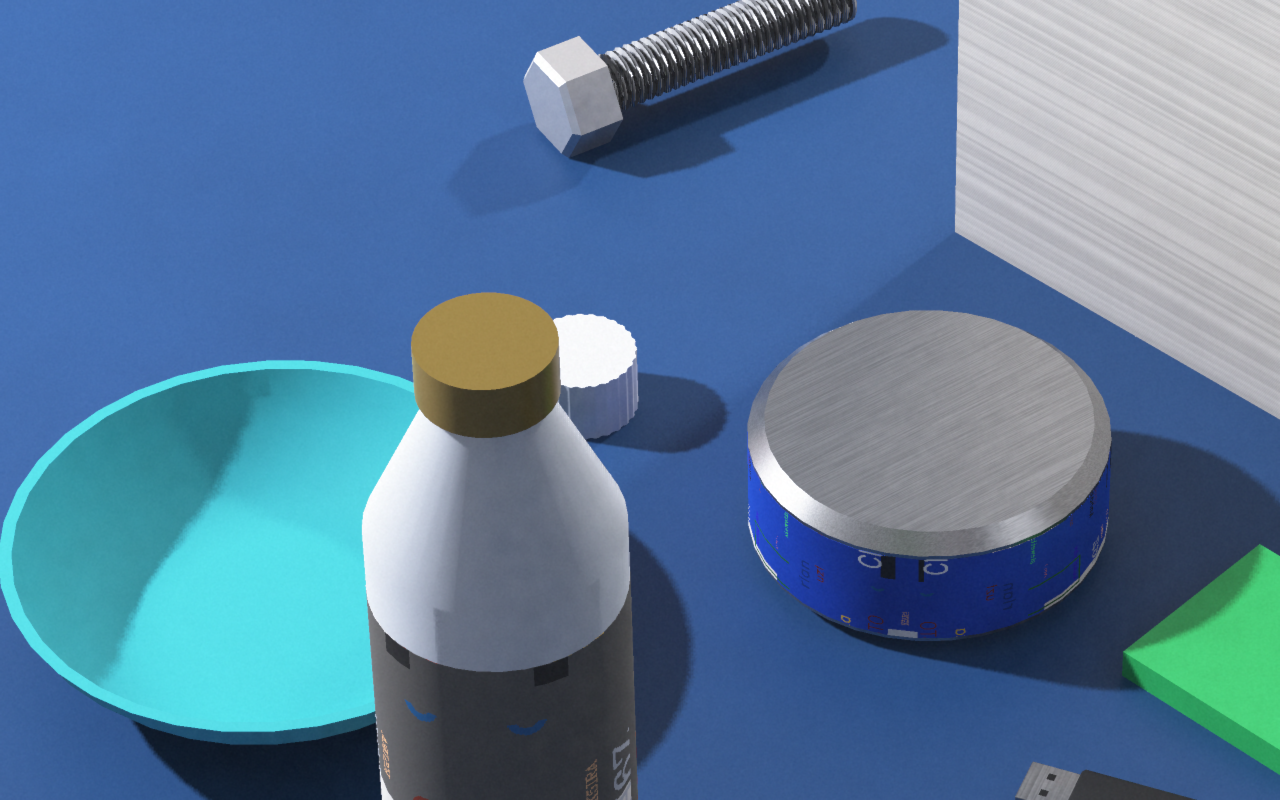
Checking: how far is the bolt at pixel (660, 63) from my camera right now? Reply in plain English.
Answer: It's roughly 1.46 metres from the lens.
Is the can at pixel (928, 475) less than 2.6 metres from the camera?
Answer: yes
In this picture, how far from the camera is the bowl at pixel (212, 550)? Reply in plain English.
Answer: 1.34 metres, roughly.
